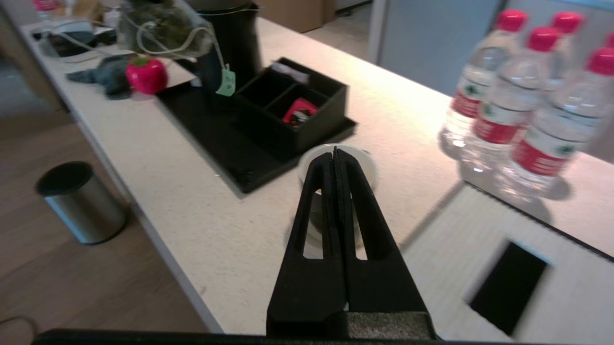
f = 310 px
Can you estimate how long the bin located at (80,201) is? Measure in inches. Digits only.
15.6

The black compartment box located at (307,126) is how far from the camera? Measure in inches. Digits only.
18.7

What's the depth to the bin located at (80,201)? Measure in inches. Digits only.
50.7

